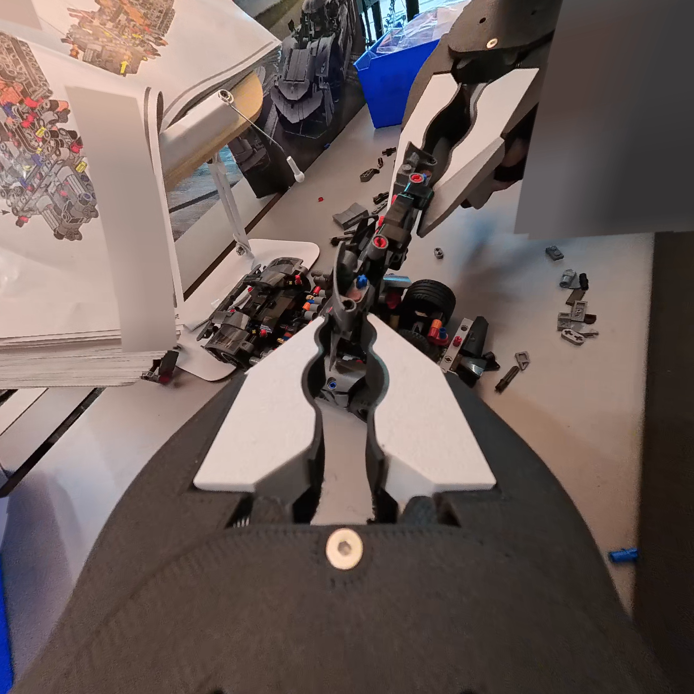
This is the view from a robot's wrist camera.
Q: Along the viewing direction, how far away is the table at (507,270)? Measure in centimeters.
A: Approx. 28.0 centimeters.
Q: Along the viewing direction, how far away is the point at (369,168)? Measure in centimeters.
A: Approx. 46.6 centimeters.
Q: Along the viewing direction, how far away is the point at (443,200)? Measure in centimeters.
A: Approx. 17.6 centimeters.
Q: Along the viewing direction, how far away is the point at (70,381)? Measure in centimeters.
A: Approx. 19.4 centimeters.
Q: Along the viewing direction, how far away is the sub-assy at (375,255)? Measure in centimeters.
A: Approx. 13.7 centimeters.
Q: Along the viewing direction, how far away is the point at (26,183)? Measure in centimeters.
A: Approx. 17.0 centimeters.
